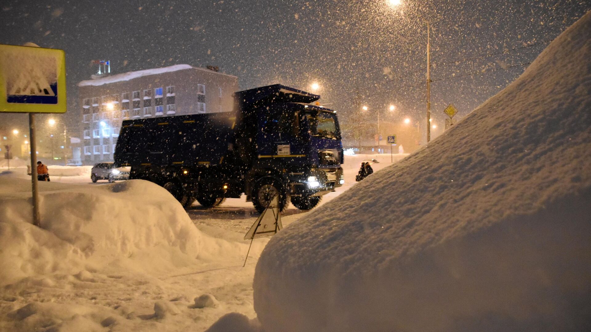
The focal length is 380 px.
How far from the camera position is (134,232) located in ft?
18.3

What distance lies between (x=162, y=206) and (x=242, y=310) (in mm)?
2888

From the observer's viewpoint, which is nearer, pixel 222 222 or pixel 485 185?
pixel 485 185

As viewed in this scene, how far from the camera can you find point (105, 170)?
101ft

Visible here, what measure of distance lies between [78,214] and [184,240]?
5.21ft

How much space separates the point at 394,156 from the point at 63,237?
38.8 meters

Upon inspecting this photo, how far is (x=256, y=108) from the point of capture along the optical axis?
441 inches

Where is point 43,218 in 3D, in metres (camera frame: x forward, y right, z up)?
(5.00, -3.34, -0.70)

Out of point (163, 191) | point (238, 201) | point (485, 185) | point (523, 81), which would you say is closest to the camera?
point (485, 185)

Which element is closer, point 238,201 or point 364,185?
point 364,185

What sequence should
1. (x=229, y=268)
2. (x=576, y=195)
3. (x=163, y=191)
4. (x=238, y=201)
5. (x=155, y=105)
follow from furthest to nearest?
(x=155, y=105)
(x=238, y=201)
(x=163, y=191)
(x=229, y=268)
(x=576, y=195)

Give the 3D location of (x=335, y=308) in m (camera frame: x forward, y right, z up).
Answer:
(1.94, 0.21, -0.73)

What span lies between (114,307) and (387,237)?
3.19 m

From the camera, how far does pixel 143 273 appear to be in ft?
16.4

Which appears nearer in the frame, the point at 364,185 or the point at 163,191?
the point at 364,185

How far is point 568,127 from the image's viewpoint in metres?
1.89

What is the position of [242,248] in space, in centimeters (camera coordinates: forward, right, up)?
(675, -96, -148)

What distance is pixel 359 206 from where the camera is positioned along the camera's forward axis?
97.7 inches

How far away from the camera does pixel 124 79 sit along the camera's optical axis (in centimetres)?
6438

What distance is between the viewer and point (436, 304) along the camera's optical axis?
5.51 feet

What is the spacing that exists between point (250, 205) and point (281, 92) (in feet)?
17.4

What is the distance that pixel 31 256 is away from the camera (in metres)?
4.57

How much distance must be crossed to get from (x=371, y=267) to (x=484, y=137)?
44.1 inches
